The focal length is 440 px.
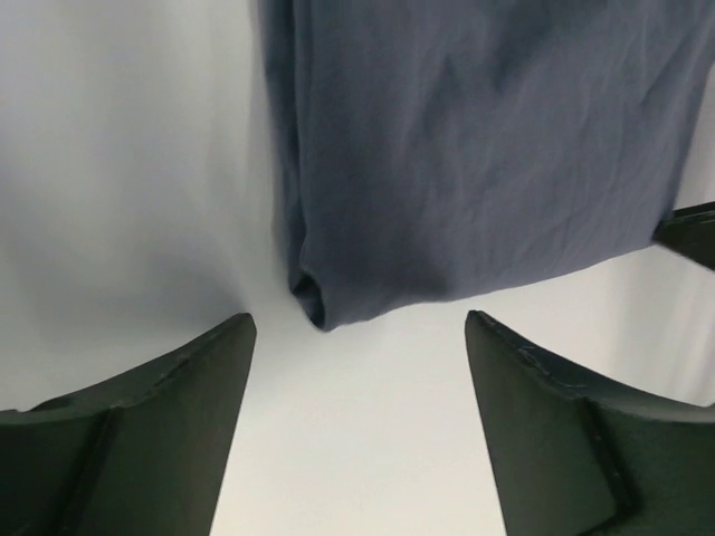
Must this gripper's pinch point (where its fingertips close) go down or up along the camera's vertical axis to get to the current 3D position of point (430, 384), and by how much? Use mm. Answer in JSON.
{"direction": "down", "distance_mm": 39}

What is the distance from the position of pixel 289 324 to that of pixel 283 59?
0.292 feet

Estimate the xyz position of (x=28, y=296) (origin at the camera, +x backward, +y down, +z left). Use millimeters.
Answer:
(-116, 7, 90)

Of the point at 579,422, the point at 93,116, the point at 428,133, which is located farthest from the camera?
the point at 428,133

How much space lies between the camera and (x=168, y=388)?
0.279 ft

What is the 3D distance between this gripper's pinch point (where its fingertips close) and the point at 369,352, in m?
0.041

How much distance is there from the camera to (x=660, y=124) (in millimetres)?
222

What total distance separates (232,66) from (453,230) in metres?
0.097

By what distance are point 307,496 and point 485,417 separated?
11.1cm

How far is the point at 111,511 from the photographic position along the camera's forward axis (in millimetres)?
69

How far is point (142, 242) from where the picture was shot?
5.00 inches

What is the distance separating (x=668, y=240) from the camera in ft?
0.797

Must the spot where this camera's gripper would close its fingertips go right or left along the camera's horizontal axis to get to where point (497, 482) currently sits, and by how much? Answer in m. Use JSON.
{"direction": "right", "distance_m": 0.039}

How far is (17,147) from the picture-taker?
10.5cm

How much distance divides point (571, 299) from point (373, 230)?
163 millimetres

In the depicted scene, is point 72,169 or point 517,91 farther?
point 517,91

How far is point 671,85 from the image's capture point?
0.218m

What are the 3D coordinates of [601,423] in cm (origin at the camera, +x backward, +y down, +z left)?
(-6.5, 2.3, -3.7)

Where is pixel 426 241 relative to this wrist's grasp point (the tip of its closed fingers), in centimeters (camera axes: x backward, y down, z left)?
(-1.5, -2.8, -2.7)

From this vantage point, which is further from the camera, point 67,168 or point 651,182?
point 651,182

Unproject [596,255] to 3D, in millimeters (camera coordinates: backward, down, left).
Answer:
(-231, -8, -128)

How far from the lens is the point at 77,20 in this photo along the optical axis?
103 millimetres

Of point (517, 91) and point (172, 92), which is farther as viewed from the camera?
point (517, 91)

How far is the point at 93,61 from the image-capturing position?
0.107 m

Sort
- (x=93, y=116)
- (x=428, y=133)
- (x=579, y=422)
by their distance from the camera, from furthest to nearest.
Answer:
(x=428, y=133) → (x=93, y=116) → (x=579, y=422)

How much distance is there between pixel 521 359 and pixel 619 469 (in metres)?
0.041

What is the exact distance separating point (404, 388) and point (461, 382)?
0.039 m
